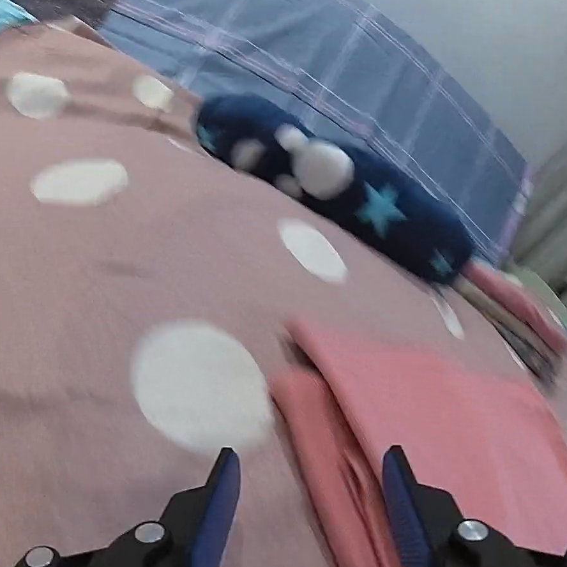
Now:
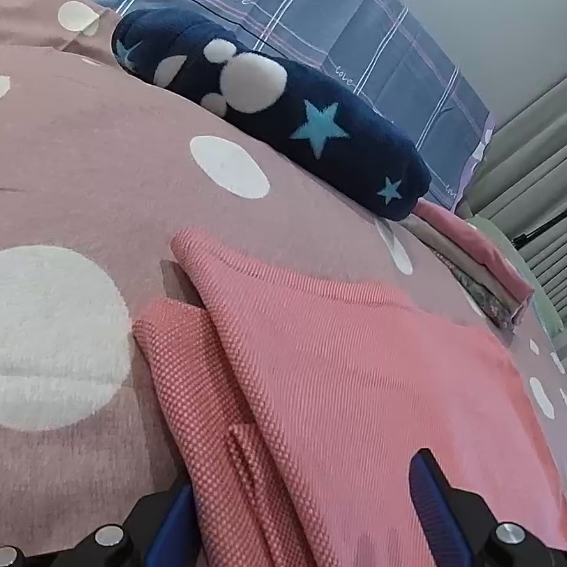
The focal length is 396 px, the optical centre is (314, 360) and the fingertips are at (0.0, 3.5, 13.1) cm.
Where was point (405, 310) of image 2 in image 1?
[457, 372]
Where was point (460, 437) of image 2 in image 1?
[502, 478]
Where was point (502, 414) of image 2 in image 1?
[540, 457]
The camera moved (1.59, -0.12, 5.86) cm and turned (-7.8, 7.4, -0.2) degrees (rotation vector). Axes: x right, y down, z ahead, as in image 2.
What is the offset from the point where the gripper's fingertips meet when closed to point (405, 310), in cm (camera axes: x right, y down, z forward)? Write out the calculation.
In image 1: (457, 372)
Lens distortion: small
With the camera's turn undone = (457, 372) rotated by (7.8, -7.4, 0.2) degrees = (402, 319)
Shift in y = 319 - 310 = 9 px, too small to triangulate
Depth by eye ≈ 26.6 cm
Right of the camera = (x - centre x) * depth / focal length = (405 - 314) * 26.6 / 396 = 6.1 cm
Down from the camera = (y - centre y) * depth / focal length = (310 - 360) * 26.6 / 396 = -3.4 cm
Offset = (right, down, depth) - fingertips = (6.1, -3.4, 26.6) - (0.0, 3.5, 13.1) = (6.1, -6.9, 13.5) cm
Would closing now pinch that exact spot? no
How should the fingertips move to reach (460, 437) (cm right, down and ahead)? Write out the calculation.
In image 1: (502, 478)
Lens distortion: too large to triangulate
Depth by eye ≈ 22.5 cm
Right of the camera ≈ 8.8 cm
Down from the camera ≈ 4.7 cm
Offset = (right, down, depth) - fingertips = (8.8, 4.7, 22.5) - (0.0, 3.5, 13.1) = (8.8, 1.2, 9.4) cm
Would closing now pinch that exact spot? no
